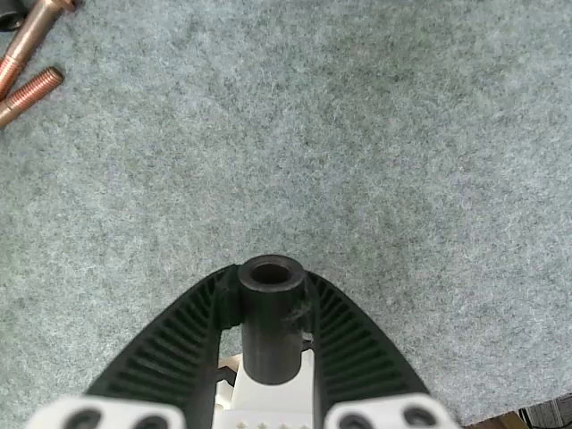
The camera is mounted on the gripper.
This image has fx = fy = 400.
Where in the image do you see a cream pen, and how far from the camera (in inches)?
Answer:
No cream pen in view, so I can't say.
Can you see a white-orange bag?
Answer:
No.
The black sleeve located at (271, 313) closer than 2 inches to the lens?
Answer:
No.
